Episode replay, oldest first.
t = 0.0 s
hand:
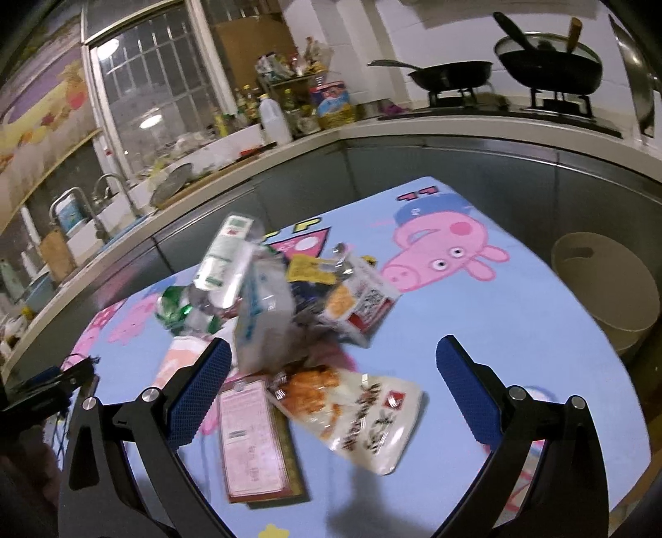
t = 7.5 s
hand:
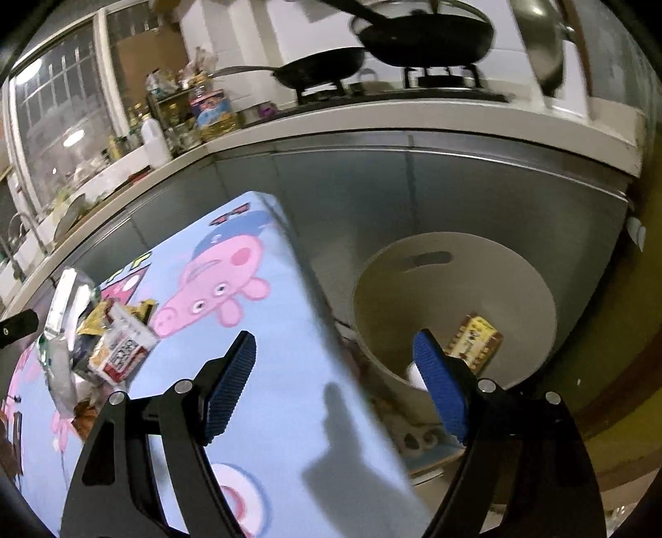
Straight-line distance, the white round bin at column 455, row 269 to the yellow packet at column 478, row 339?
3.9 inches

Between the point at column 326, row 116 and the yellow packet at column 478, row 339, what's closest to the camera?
The yellow packet at column 478, row 339

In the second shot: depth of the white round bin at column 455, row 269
12.3 inches

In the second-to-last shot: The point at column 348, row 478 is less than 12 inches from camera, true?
Yes

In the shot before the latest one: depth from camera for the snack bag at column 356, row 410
7.1 inches

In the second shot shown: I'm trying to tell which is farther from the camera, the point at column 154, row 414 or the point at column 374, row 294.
The point at column 374, row 294

